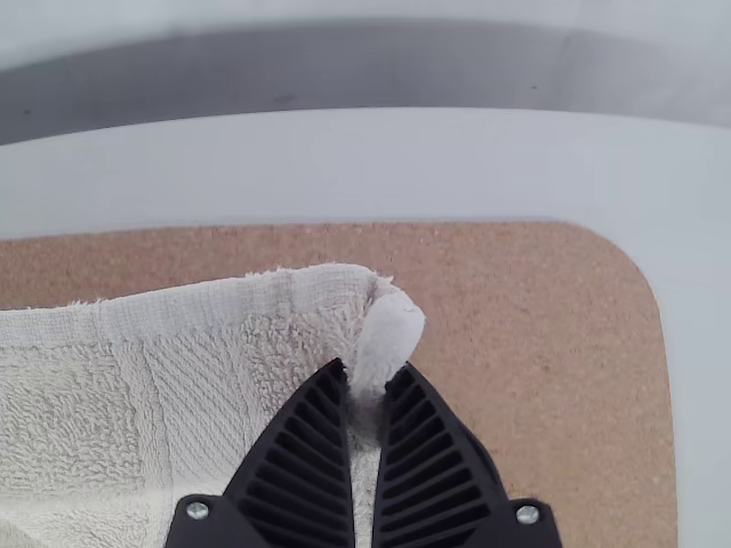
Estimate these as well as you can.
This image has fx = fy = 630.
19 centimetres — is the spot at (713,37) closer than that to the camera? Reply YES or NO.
NO

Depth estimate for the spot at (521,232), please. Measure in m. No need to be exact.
around 0.23 metres

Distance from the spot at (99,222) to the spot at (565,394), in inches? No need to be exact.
around 8 inches

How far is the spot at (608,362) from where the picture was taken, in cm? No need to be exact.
around 21 centimetres

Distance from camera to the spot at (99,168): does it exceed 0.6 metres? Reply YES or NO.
NO

